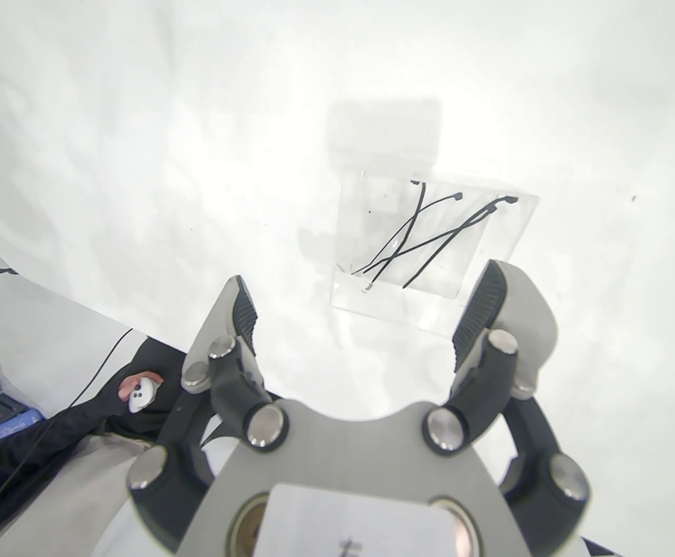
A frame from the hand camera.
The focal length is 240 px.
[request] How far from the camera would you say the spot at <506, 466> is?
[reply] Roughly 24.8 centimetres.
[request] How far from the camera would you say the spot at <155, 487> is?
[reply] Roughly 5.7 centimetres.
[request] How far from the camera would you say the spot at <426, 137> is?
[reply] Roughly 13.7 centimetres.
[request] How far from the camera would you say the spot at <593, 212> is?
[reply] Roughly 13.4 centimetres.
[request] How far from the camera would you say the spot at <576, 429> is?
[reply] Roughly 20.6 centimetres.
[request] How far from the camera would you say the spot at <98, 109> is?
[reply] Roughly 17.7 centimetres.
